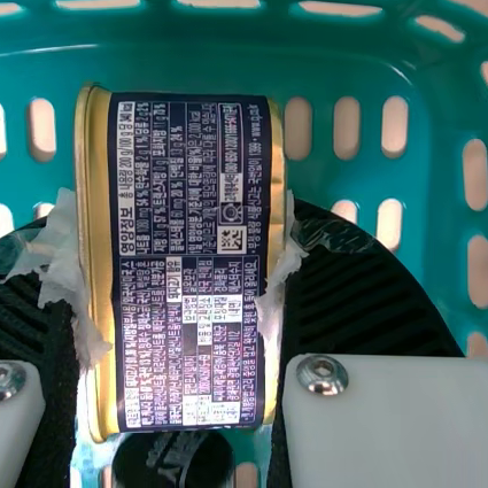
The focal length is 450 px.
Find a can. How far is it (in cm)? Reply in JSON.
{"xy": [179, 172], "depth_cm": 10.6}
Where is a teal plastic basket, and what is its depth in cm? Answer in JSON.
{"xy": [425, 43], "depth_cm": 14.1}
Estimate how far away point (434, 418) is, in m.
0.061
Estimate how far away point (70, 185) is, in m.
0.158
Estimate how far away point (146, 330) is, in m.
0.110
